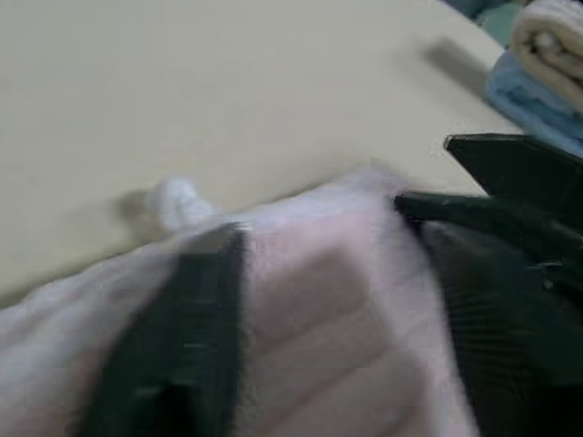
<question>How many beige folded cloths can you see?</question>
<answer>One</answer>
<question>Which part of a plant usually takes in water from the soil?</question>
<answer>The roots</answer>
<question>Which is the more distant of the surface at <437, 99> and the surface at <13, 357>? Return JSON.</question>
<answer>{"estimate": "surface at <437, 99>"}</answer>
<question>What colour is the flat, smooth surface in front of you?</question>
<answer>Cream or off-white</answer>
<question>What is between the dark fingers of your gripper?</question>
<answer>A pink and white cloth is between the gripper fingers.</answer>
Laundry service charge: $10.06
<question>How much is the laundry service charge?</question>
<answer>$10.06</answer>
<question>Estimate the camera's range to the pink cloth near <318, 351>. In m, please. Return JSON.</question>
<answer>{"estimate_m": 0.106}</answer>
